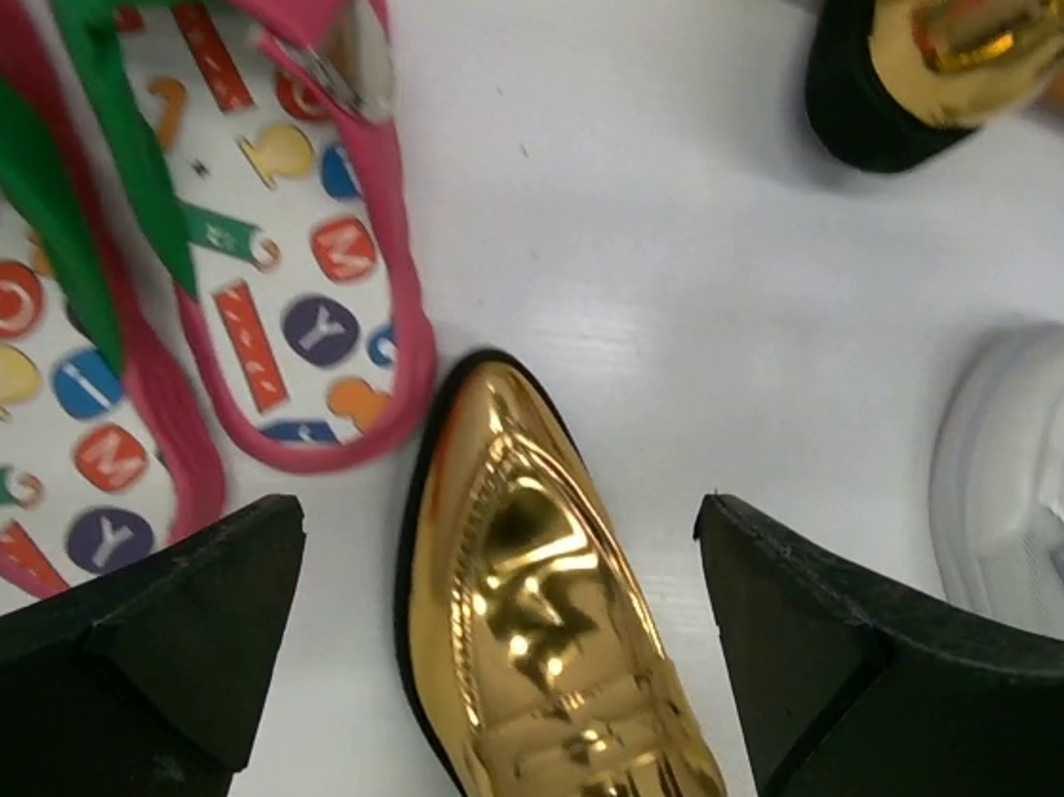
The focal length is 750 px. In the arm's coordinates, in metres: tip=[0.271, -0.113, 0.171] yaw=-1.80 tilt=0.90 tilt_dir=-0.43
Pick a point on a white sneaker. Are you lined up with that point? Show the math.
White sneaker: at (1032, 459)
Going straight down, the gripper lands at: (429, 466)
Offset right in the picture ≈ 0.266 m
Offset up in the picture ≈ -0.003 m
Picture right, in the arm's axes = (cos(yaw), sin(yaw)) = (cos(-1.80), sin(-1.80)) = (-0.227, -0.974)
Picture up, in the arm's axes = (-sin(yaw), cos(yaw)) = (0.974, -0.227)
Move = offset right × picture right + offset up × picture up = 0.266 × (-0.227, -0.974) + (-0.003) × (0.974, -0.227) = (-0.063, -0.258) m
Target = tip + move = (0.271, -0.113) + (-0.063, -0.258) = (0.208, -0.371) m
Length of the move = √((-0.063)² + (-0.258)²) = 0.266 m
Lined up (within 0.02 m)? 0.266 ≥ 0.02, so no
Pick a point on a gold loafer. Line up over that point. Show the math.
Gold loafer: at (543, 683)
Going straight down, the gripper lands at: (429, 466)
Offset right in the picture ≈ 0.036 m
Offset up in the picture ≈ -0.074 m
Picture right, in the arm's axes = (cos(yaw), sin(yaw)) = (cos(-1.80), sin(-1.80)) = (-0.227, -0.974)
Picture up, in the arm's axes = (-sin(yaw), cos(yaw)) = (0.974, -0.227)
Move = offset right × picture right + offset up × picture up = 0.036 × (-0.227, -0.974) + (-0.074) × (0.974, -0.227) = (-0.080, -0.018) m
Target = tip + move = (0.271, -0.113) + (-0.080, -0.018) = (0.191, -0.131) m
Length of the move = √((-0.080)² + (-0.018)²) = 0.082 m
Lined up already (within 0.02 m)? 0.082 ≥ 0.02, so no
